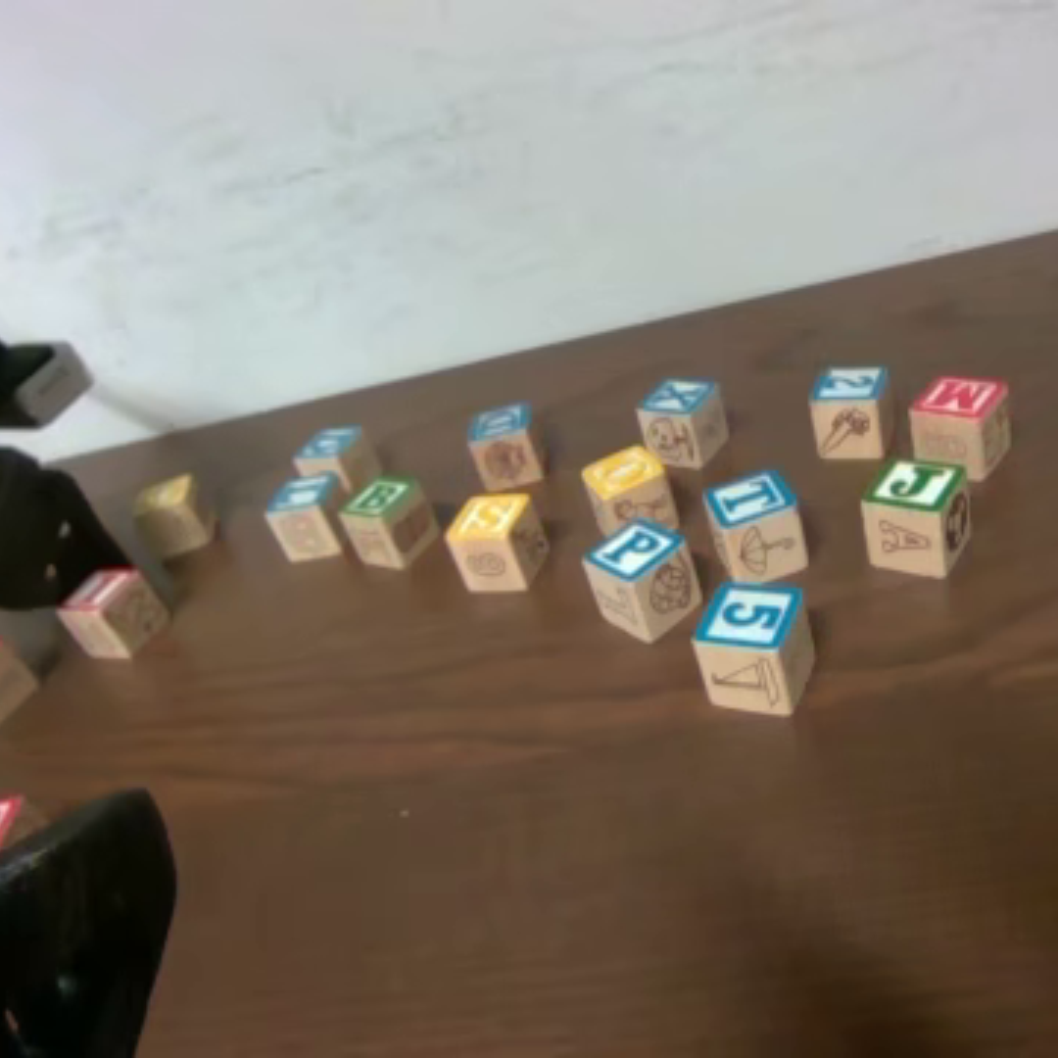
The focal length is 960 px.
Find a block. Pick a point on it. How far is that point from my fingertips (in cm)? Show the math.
Where the fingertips would meet: at (632, 874), depth ≈ 9.5 cm
Block: at (750, 633), depth ≈ 30.3 cm
Ahead = object depth - fingertip depth = 30.3 - 9.5 = 20.8 cm
Right of the fingertips ≈ 3.7 cm
Down from the fingertips ≈ 0.0 cm
Total distance = √(ahead² + right² + down²) = √(20.8² + 3.7² + 0.0²) = 21.1 cm
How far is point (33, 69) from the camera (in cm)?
53.7
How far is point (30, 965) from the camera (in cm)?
7.2
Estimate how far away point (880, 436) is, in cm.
41.3
